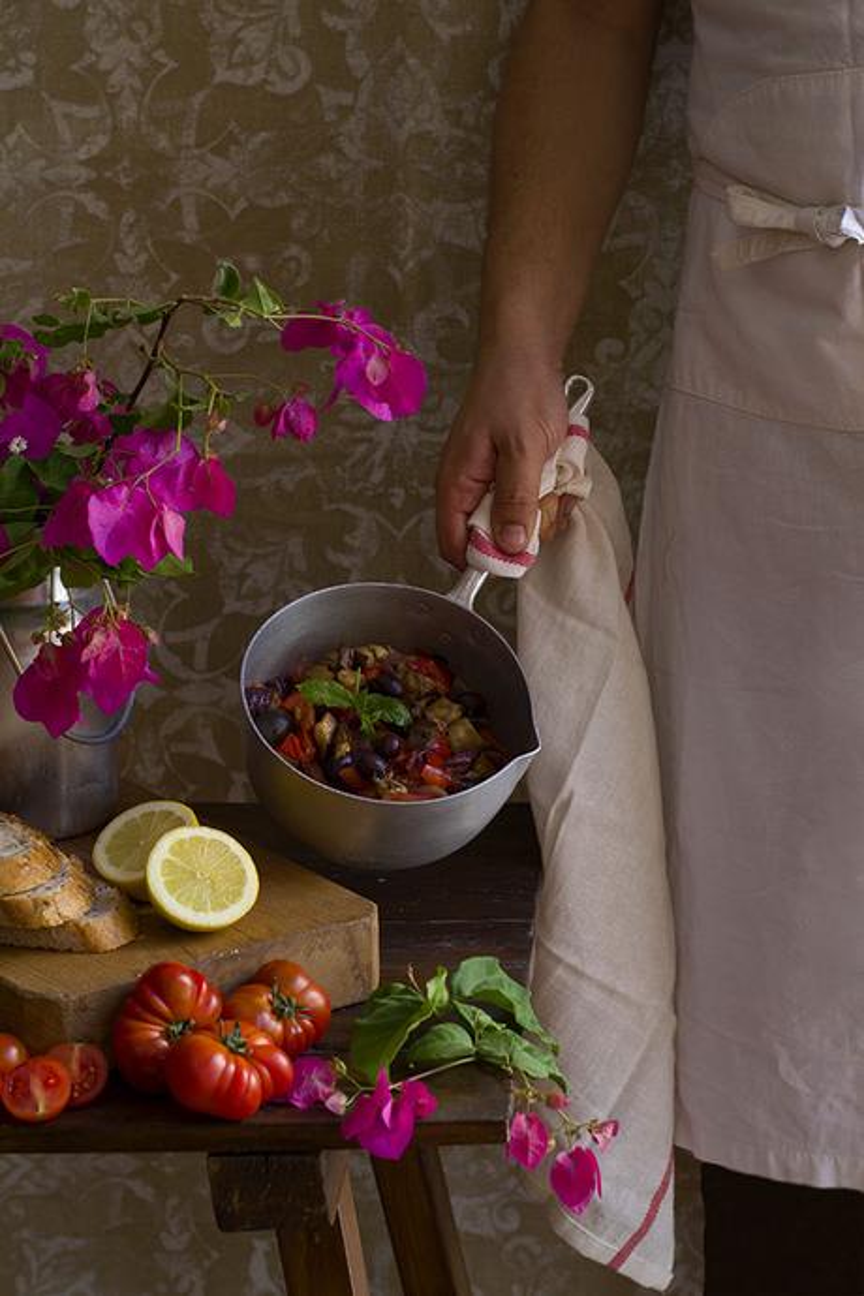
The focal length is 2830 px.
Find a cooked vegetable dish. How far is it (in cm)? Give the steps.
Location: (380, 724)
Edges: (246, 699), (502, 748)
Size in the image = √((502 - 246)² + (748 - 699)²) = 261 px
Actual size ≈ 14.5 cm
Depth = focal length × actual size / size in the image = 2830 × 14.5 / 261 = 157.2 cm
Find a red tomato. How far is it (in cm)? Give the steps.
Location: (160, 1020)
Edges: (124, 1079), (194, 970)
Size in the image = √((194 - 124)² + (1079 - 970)²) = 130 px
Actual size ≈ 6.6 cm
Depth = focal length × actual size / size in the image = 2830 × 6.6 / 130 = 143.7 cm
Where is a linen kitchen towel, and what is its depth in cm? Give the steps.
Location: (601, 872)
Edges: (571, 444), (632, 1278)
Size in the image = √((632 - 571)² + (1278 - 444)²) = 836 px
Actual size ≈ 49.8 cm
Depth = focal length × actual size / size in the image = 2830 × 49.8 / 836 = 168.6 cm
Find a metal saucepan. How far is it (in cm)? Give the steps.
Location: (406, 632)
Edges: (335, 861), (571, 380)
Size in the image = √((571 - 335)² + (861 - 380)²) = 536 px
Actual size ≈ 30.7 cm
Depth = focal length × actual size / size in the image = 2830 × 30.7 / 536 = 162.1 cm
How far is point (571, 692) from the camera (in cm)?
168.8
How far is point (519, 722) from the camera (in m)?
1.63
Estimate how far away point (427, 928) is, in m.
1.63
